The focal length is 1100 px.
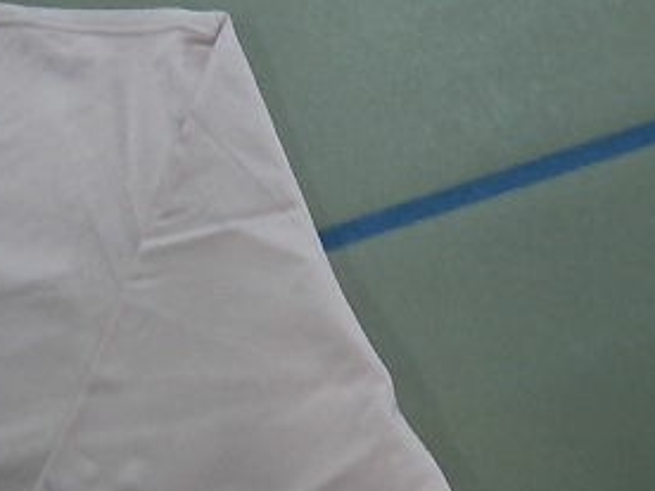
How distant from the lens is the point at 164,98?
1.513 feet

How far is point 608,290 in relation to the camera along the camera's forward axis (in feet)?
1.356

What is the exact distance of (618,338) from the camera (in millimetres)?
406

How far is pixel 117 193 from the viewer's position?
447 millimetres

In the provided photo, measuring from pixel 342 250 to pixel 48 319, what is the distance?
0.384 feet

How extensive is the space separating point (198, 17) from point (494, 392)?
0.665 feet

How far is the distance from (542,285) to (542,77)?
9.0cm

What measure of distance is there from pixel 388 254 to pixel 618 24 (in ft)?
0.453

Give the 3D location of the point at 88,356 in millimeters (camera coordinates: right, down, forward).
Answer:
(-91, 43, 424)

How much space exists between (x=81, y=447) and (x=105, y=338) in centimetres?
4.3

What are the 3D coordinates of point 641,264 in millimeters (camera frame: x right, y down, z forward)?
(121, 7, 416)

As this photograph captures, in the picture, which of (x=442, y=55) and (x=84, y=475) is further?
(x=442, y=55)

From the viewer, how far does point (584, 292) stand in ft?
1.358

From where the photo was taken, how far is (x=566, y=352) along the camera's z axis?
40.7 cm

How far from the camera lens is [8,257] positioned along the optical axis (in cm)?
44.2

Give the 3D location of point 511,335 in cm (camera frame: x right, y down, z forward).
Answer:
(7.0, 3.4, 41.2)

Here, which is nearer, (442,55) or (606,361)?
(606,361)

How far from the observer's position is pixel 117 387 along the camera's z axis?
41.8 centimetres

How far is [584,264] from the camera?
418 mm

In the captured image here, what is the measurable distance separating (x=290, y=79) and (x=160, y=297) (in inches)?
4.19
